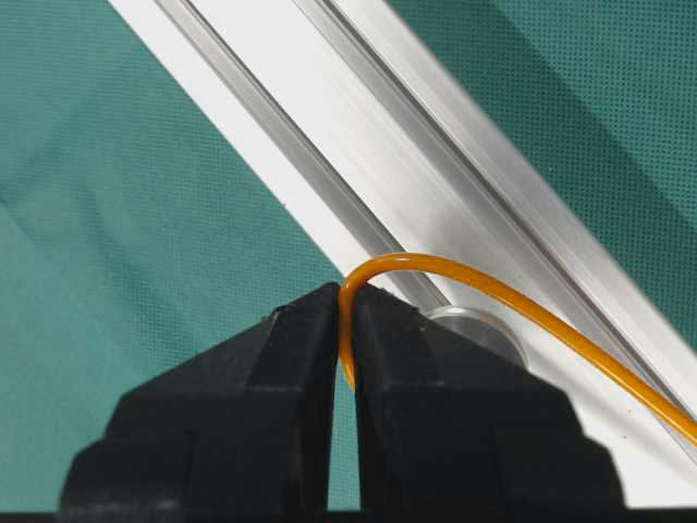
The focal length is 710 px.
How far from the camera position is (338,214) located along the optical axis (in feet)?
0.668

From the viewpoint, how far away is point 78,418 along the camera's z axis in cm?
26.8

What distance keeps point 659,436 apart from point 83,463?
17.5cm

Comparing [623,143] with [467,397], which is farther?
[623,143]

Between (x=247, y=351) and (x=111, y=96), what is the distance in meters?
0.172

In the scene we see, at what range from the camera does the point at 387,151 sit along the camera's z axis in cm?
19.9

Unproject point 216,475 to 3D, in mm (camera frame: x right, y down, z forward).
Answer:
(-12, 19, 68)

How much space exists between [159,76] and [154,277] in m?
0.069

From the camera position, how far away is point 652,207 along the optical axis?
0.211 meters

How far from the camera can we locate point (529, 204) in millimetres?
192

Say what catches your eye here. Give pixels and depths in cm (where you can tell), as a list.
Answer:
- grey rail (358,142): 20.0 cm
- rubber (513,293)

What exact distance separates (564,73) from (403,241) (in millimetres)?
71

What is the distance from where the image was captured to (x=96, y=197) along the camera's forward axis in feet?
0.817

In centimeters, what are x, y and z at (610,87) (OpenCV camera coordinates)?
(7.9, -5.5, 20.9)

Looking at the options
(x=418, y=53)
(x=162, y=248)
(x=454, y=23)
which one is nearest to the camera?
(x=418, y=53)

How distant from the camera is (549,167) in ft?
0.708

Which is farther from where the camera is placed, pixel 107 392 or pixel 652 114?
pixel 107 392

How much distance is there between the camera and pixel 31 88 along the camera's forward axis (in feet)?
0.815
